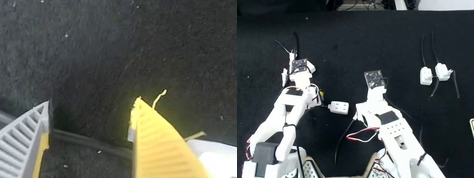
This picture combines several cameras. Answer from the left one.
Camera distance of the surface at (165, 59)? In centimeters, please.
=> The depth is 13.7cm.
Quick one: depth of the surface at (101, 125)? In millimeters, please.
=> Somewhere near 136mm.
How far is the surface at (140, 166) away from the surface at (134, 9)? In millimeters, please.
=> It comes to 70mm.
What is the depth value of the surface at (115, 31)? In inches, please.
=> The surface at (115, 31) sits about 5.1in away.
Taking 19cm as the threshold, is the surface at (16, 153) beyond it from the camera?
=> No
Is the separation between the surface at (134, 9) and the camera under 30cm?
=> Yes
